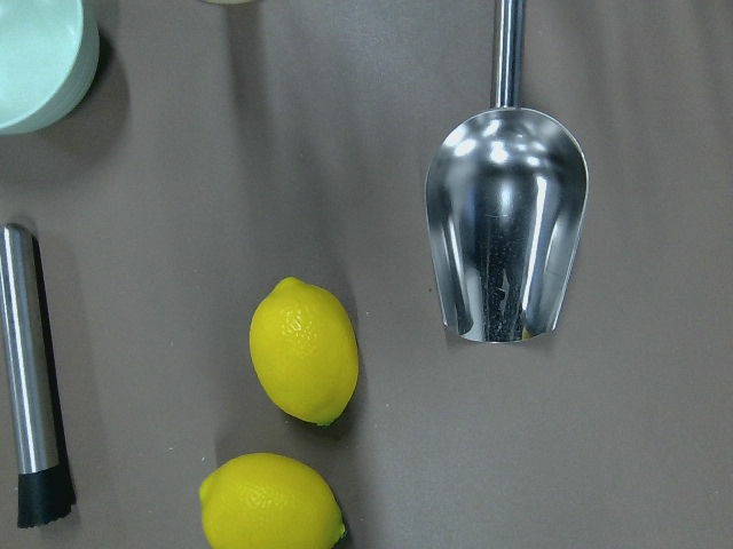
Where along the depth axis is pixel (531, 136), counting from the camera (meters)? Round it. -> Roughly 0.32m from the viewpoint.
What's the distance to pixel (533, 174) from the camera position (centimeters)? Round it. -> That's 32cm.
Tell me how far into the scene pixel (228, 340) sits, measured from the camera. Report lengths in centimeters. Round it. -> It's roughly 37cm from the lens.
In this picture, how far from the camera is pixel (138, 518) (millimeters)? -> It's roughly 372mm from the lens.
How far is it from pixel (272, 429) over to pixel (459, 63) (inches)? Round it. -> Close to 11in.
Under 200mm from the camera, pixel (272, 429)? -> no
